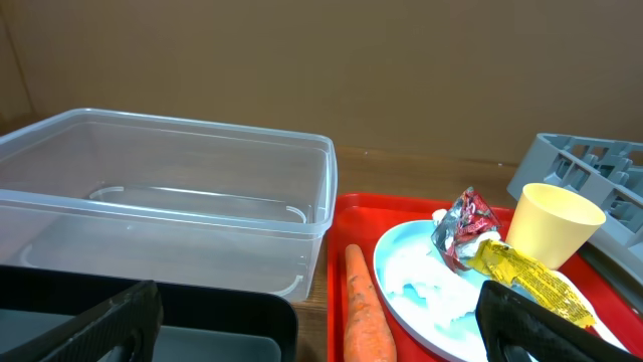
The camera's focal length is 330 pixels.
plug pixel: No plug in view.
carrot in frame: Yes.
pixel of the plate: (390, 244)
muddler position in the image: Muddler not found.
